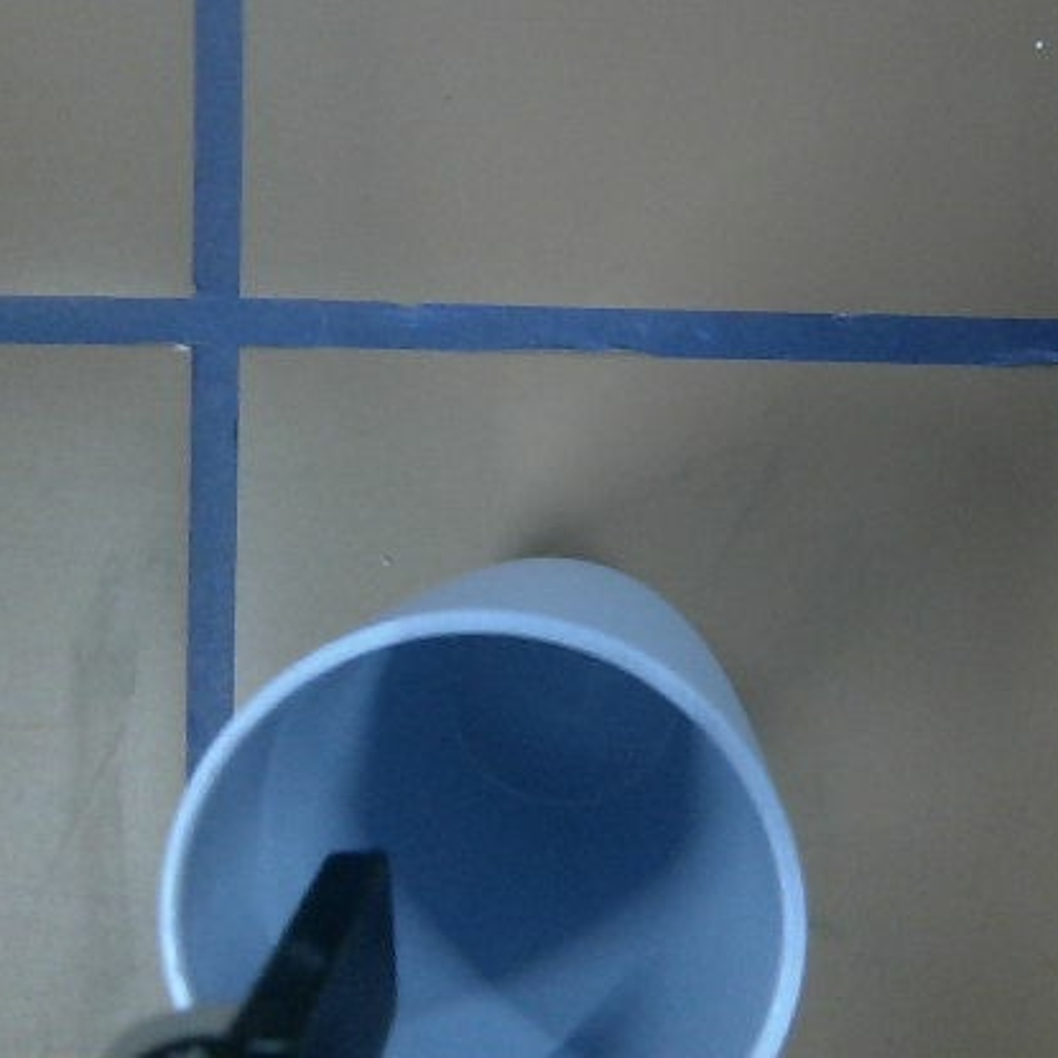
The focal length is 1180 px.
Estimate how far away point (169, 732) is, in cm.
24.8
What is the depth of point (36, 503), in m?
0.246
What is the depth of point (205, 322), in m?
0.243
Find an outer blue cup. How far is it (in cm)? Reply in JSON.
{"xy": [488, 832], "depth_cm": 22.7}
